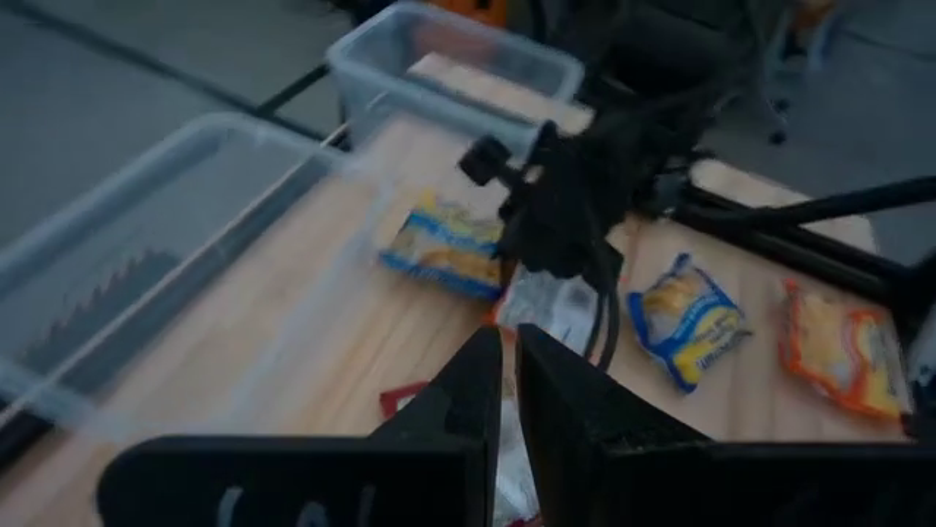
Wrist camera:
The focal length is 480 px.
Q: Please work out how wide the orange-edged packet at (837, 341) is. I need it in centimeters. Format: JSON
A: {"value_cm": 15.0}
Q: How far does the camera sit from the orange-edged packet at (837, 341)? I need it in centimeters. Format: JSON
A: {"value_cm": 51.3}
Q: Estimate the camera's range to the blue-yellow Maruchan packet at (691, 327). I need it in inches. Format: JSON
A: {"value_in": 19.2}
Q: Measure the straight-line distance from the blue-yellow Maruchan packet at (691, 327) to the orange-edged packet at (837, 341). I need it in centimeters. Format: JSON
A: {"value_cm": 17.6}
